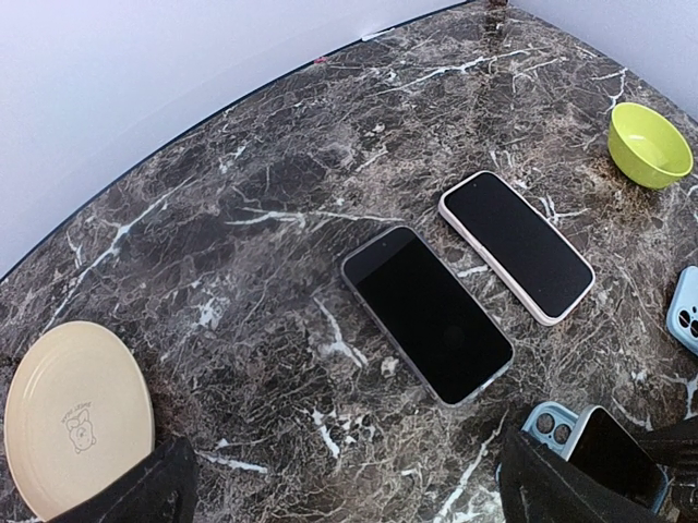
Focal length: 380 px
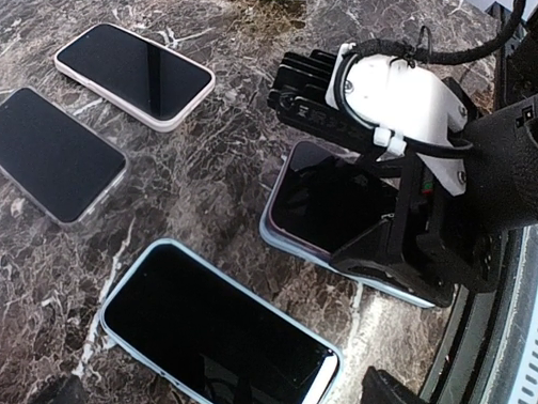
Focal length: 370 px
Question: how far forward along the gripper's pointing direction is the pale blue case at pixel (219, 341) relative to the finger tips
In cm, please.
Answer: ~9.9 centimeters

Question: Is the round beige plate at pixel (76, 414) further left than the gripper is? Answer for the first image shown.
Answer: Yes

